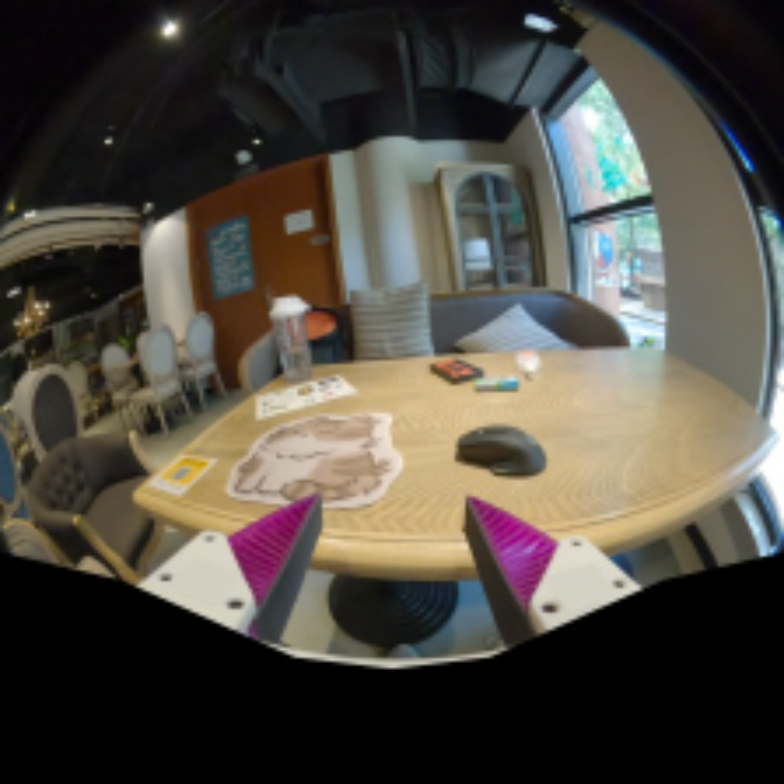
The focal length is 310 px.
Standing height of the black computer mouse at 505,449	3.6 cm
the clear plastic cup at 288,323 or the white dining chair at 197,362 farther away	The white dining chair
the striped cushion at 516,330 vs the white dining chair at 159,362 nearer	The striped cushion
